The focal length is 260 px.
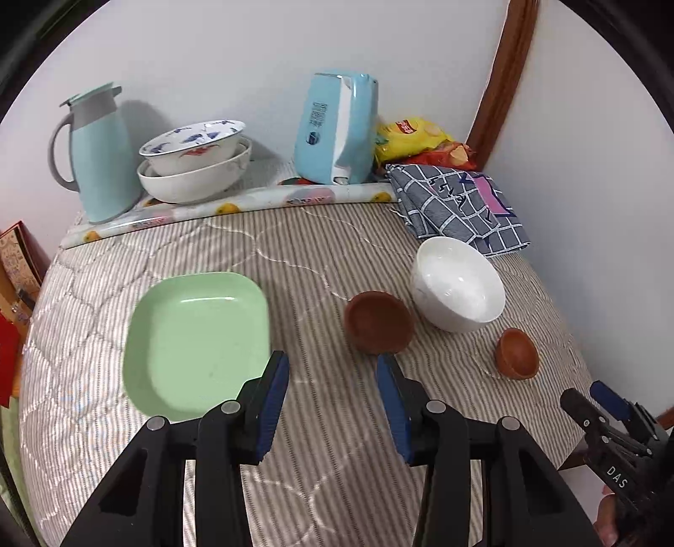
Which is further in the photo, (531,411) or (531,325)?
(531,325)

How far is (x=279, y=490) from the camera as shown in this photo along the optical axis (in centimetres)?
16.8

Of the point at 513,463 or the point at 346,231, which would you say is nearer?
the point at 513,463

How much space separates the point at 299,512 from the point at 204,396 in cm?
13.2

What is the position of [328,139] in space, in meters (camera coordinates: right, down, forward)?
(-0.007, -0.239, 0.353)

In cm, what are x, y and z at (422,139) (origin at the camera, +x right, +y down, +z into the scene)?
(18.0, -30.7, 43.2)

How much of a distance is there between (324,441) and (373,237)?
276 mm

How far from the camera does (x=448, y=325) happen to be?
0.822 ft

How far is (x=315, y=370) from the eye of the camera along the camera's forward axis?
24.0cm

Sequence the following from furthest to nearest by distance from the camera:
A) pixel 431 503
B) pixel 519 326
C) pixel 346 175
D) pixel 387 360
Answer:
pixel 346 175 → pixel 519 326 → pixel 387 360 → pixel 431 503

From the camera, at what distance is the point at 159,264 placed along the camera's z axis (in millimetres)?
283

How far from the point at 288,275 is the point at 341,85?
29.1 centimetres

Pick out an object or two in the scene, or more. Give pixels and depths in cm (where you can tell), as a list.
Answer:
- large white bowl [459, 284]: 30.6 cm
- checked grey cloth [457, 202]: 39.5 cm
- dark brown bowl [378, 322]: 26.5 cm
- blue kettle [335, 126]: 33.6 cm
- smaller orange-brown bowl [517, 354]: 26.6 cm
- pale blue thermos jug [95, 156]

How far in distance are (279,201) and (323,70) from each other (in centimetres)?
23.3

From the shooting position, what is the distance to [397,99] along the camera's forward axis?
44.2 cm

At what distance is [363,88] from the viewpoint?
0.264 metres

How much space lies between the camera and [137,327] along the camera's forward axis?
200 mm

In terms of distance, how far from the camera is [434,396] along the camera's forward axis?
0.238m
